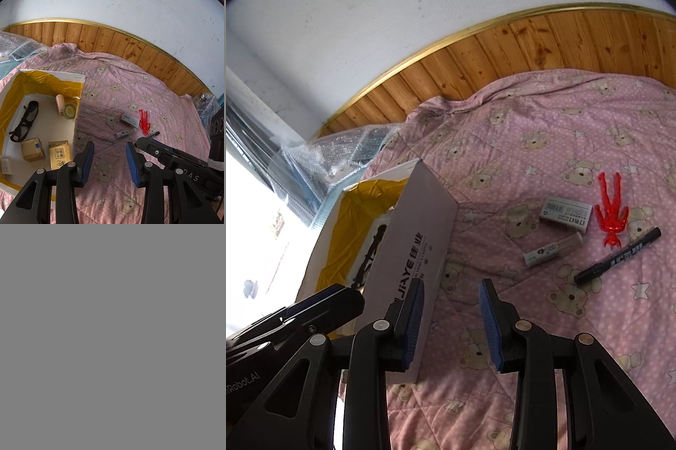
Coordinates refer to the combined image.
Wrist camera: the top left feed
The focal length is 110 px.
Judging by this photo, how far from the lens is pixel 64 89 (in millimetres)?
302

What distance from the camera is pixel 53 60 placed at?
0.45m

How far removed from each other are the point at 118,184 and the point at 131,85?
17.92 inches

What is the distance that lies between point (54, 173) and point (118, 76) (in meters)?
0.53

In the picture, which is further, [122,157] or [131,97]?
[131,97]

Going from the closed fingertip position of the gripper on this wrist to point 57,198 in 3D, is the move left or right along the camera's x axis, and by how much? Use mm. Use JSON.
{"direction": "left", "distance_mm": 28}

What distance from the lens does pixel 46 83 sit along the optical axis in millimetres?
271

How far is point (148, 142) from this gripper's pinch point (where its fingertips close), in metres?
0.06

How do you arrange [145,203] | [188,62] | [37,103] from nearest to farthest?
[145,203], [37,103], [188,62]

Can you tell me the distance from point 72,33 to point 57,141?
1.883 feet

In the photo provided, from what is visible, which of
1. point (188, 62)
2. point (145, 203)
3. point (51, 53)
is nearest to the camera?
point (145, 203)

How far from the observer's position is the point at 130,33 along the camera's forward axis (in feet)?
1.49

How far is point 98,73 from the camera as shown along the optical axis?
19.43 inches

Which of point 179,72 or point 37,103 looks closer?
point 37,103

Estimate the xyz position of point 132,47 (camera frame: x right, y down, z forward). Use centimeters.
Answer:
(11.9, -36.6, 51.5)

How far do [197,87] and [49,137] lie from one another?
0.98 m

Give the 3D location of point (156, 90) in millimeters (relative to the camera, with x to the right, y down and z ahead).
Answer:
(273, -131, 598)

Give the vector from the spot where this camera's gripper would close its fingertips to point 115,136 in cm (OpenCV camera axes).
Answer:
(1.6, 3.8, 20.3)

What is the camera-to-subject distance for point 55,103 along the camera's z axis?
32.1cm

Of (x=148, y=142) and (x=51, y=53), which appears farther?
(x=51, y=53)

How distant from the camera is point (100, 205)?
189 millimetres

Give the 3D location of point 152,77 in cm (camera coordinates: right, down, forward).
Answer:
(25.7, -22.1, 61.1)

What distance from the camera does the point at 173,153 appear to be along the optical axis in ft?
0.35

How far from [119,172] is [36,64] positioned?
559 mm

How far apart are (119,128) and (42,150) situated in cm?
25.0

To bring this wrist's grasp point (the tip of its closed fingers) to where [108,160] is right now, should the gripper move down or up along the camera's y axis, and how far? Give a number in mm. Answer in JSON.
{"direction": "down", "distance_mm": 97}

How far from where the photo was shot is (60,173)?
6.1cm
